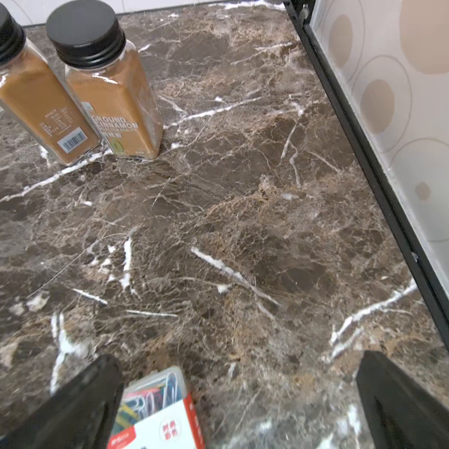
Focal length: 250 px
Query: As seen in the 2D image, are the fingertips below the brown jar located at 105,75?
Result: yes
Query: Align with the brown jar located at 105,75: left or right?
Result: left
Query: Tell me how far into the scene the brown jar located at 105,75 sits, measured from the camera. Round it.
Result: about 16 cm
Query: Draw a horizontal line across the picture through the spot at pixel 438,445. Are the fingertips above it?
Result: yes
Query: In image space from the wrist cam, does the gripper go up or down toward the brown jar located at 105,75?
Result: up
